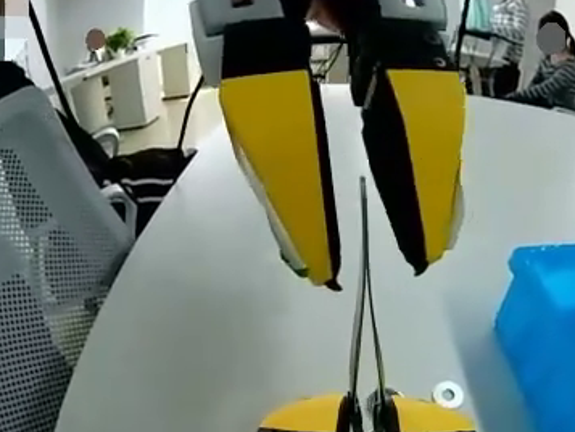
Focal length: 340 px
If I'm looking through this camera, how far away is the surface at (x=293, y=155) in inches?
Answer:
Roughly 2.8 inches.
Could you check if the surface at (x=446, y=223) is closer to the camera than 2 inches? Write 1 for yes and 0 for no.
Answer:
0
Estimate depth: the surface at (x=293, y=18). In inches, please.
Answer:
Roughly 3.3 inches.
